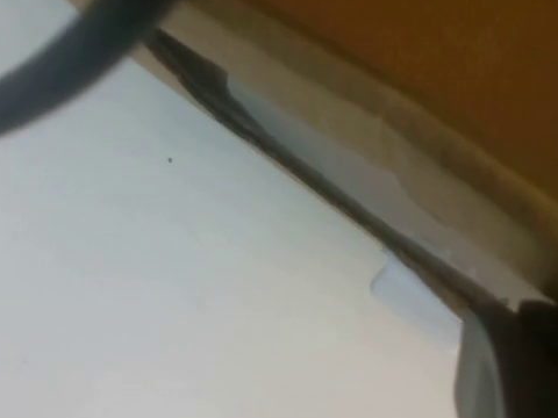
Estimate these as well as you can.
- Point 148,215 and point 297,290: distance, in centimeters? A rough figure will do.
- about 10 centimeters
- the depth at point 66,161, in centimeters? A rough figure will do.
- about 43 centimeters
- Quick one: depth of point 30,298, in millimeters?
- about 410 millimeters
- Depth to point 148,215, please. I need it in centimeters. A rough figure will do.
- about 41 centimeters
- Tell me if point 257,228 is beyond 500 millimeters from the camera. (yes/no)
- no
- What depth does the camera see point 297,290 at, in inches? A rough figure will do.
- about 15 inches
